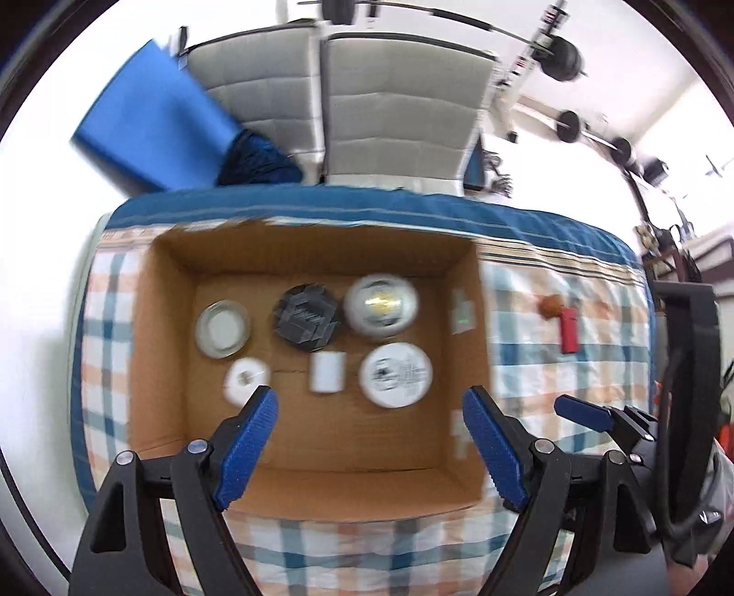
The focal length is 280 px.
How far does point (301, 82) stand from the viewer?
48.7cm

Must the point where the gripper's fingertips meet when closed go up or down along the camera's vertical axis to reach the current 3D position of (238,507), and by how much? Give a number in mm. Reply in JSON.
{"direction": "down", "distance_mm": 122}

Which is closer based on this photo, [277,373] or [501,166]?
[277,373]

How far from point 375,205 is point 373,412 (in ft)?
0.807

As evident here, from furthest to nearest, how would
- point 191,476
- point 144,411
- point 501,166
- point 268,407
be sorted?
point 501,166 > point 144,411 > point 268,407 > point 191,476

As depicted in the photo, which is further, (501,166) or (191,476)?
(501,166)

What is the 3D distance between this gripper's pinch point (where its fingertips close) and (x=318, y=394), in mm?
173

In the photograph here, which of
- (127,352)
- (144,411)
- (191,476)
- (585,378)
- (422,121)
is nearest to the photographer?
(191,476)

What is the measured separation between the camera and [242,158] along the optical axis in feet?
1.932

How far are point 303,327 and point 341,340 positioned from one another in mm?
46

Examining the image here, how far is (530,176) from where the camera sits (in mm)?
1259

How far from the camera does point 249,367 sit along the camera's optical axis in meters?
0.267

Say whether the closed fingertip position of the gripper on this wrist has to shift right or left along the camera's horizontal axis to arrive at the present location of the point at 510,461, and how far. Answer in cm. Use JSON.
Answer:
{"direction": "right", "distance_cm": 4.2}

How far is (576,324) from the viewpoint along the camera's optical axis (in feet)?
1.069

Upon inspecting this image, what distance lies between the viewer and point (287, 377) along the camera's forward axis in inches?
11.32

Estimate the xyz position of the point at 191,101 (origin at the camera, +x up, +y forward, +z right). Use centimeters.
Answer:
(48.1, 40.7, -40.5)

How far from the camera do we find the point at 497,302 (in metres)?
0.328

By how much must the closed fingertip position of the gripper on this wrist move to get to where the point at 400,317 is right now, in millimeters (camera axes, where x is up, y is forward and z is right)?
(29, 129, 30)

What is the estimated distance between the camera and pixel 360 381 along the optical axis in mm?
293

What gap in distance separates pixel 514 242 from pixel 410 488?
0.327 metres

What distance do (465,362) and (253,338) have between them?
223 mm

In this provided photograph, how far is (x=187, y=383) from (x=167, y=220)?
23.0 centimetres

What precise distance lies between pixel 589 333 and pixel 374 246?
0.348 m

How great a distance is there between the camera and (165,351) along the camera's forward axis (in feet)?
0.768

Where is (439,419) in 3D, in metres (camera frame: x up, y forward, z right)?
(-0.120, 0.289, 0.079)

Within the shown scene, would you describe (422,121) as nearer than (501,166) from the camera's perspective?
Yes

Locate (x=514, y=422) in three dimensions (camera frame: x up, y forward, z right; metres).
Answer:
(-0.038, 0.081, 0.049)
